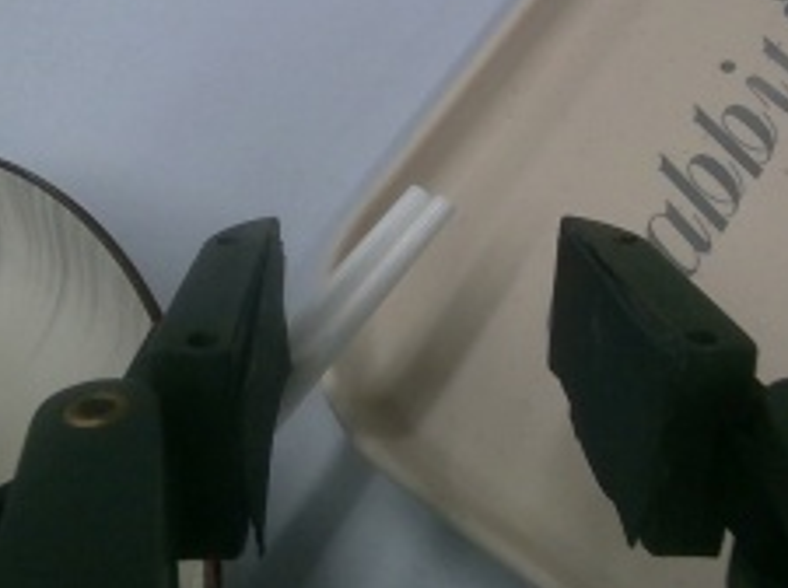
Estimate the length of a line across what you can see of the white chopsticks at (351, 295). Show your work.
Real size ≈ 3.0 cm
Endpoints: (291, 370), (432, 196)
Size in pixels = √((432 - 291)² + (370 - 196)²) = 224 px
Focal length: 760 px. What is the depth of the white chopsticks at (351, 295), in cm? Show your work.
Distance = focal length · real size / size in pixels = 760 · 3.0 / 224 = 10.2 cm
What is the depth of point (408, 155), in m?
0.15
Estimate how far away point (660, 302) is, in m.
0.08
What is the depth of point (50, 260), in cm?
14.8
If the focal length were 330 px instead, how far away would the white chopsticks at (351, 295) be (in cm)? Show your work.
Distance = focal length · real size / size in pixels = 330 · 3.0 / 224 = 4.4 cm
